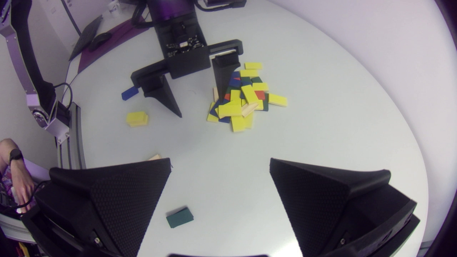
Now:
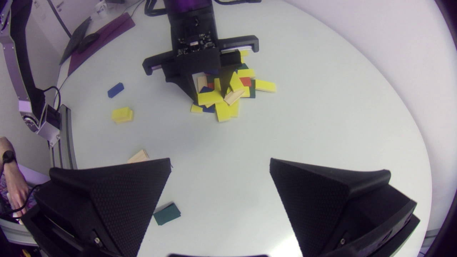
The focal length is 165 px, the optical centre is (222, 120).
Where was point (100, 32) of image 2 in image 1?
[112, 32]
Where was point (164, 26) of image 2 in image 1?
hidden
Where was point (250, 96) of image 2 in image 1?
[264, 109]
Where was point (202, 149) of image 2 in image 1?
[217, 157]
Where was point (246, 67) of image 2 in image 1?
[260, 80]
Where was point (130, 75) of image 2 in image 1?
hidden
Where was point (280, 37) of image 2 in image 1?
[292, 52]
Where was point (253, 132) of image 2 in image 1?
[265, 144]
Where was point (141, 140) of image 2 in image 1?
[156, 145]
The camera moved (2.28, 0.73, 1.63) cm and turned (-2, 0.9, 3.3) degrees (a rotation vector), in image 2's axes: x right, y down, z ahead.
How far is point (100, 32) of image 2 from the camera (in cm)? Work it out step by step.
Same point in image 1: (112, 32)
Lens distortion: too large to triangulate
Depth: about 51.6 cm
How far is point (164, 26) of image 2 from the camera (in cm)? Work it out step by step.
Same point in image 1: hidden, so can't triangulate
Depth: about 44.8 cm
